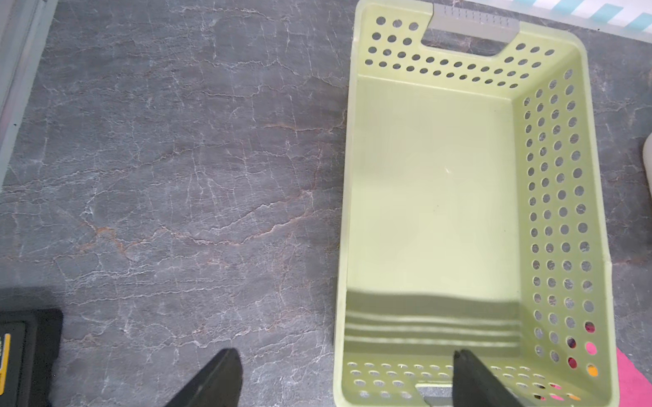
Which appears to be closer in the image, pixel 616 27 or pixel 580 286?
pixel 580 286

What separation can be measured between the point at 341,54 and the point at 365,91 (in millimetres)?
51

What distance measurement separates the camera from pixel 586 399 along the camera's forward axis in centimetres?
19.0

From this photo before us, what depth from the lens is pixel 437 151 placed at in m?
0.294

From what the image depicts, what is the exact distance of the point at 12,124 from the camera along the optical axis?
0.890 ft

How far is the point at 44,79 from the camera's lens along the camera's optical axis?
0.282 meters

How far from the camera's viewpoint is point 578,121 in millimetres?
233

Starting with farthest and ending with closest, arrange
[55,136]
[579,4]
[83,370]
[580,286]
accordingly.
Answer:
[579,4], [55,136], [83,370], [580,286]

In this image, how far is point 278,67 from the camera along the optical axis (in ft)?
0.993

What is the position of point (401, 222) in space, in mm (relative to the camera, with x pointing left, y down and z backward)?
(-78, 18, -278)

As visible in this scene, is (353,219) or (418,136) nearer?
(353,219)

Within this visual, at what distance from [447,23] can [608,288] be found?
0.783 feet

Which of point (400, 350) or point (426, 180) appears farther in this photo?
point (426, 180)

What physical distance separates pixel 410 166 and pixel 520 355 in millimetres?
207

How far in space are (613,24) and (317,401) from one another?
2.011 ft

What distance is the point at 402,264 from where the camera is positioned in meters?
0.271

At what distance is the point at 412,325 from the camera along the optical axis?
0.262 meters

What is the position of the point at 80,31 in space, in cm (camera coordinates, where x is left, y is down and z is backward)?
(23.9, -15.7, -29.3)

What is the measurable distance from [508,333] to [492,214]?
113mm

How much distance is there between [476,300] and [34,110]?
1.476 ft

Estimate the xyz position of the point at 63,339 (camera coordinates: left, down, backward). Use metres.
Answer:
(0.214, 0.105, -0.243)

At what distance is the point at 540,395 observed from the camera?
19.7 centimetres

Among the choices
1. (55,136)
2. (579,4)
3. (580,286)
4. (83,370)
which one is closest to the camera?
(580,286)
